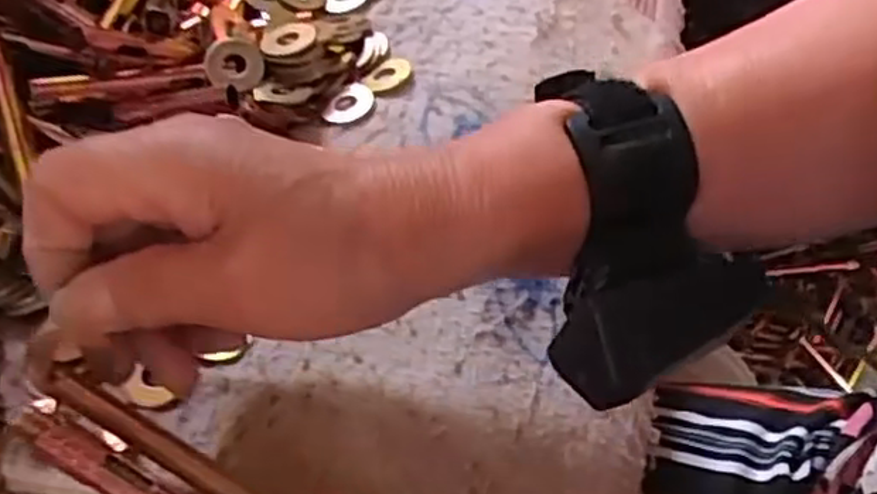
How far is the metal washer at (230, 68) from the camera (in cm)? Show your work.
Endpoints: (202, 65), (265, 65)
Physical span ≈ 2.7 cm
Apparent span = 265 - 202 = 63 px
Focal length ≈ 880 px
Depth = focal length · physical span / apparent span = 880 · 2.7 / 63 = 37.7 cm
